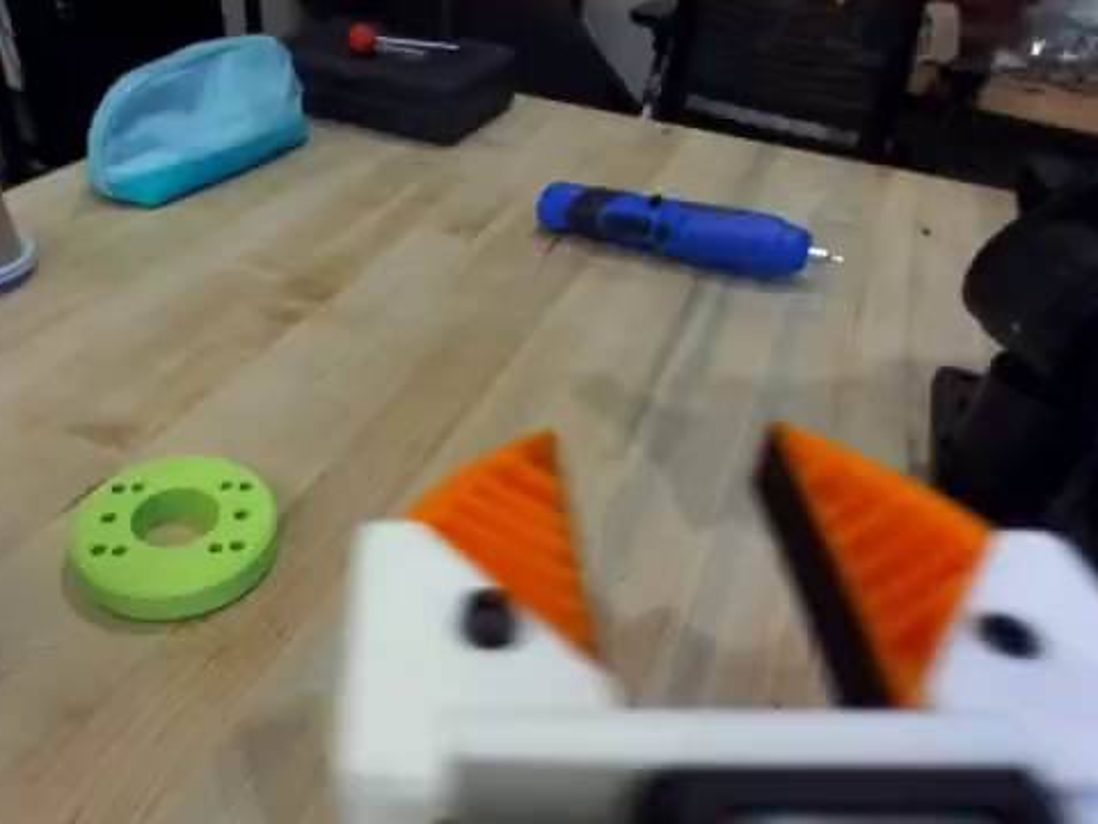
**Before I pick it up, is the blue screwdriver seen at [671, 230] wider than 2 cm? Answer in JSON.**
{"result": true}

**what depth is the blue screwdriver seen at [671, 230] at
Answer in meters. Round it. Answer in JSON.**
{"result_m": 0.62}

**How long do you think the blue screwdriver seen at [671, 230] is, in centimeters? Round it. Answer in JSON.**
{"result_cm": 24}

